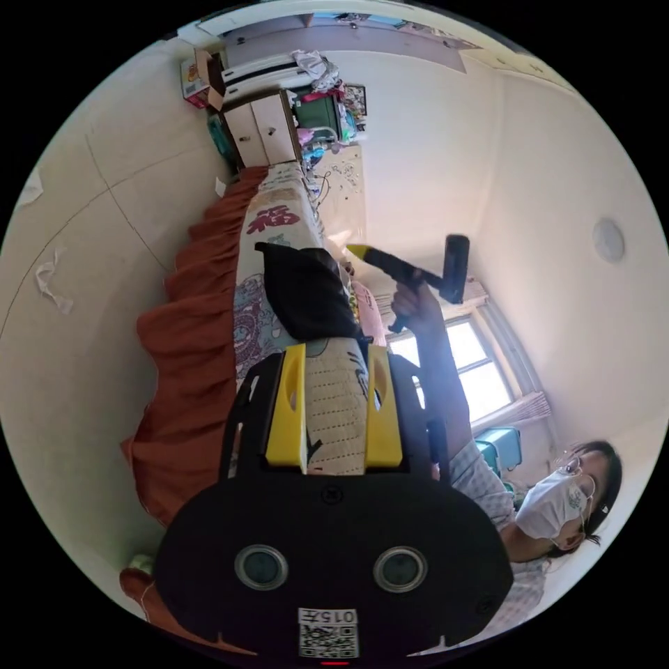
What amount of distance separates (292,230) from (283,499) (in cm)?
37.9

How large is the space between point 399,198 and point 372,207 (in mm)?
343

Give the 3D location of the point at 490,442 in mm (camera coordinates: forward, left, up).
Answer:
(1263, -1353, -895)

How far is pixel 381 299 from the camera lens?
268.6 cm

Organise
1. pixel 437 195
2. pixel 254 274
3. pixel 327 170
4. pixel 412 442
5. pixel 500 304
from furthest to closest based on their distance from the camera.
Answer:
pixel 500 304
pixel 437 195
pixel 327 170
pixel 254 274
pixel 412 442

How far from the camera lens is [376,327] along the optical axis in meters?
2.04

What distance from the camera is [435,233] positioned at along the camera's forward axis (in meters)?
2.27

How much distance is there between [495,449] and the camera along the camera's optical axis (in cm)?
117.3

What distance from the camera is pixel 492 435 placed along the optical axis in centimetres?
140.3

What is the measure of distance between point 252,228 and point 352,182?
185.3 centimetres

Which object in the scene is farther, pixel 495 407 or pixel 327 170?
pixel 495 407

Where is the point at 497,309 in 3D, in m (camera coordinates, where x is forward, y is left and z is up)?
(2.343, -2.409, 0.471)

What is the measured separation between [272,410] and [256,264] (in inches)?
9.96

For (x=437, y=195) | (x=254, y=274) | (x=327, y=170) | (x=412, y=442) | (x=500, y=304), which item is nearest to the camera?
(x=412, y=442)

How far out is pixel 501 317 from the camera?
2271 mm

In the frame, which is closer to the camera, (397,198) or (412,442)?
(412,442)

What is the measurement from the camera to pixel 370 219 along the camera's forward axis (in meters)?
2.00

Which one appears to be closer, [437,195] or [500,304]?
[437,195]

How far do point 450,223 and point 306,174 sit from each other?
210.9cm

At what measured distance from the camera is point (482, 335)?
2511mm

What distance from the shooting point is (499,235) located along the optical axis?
1.85m

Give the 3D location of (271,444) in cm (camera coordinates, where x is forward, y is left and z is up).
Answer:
(6.4, 2.5, -3.8)

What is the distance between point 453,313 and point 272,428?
3140 mm
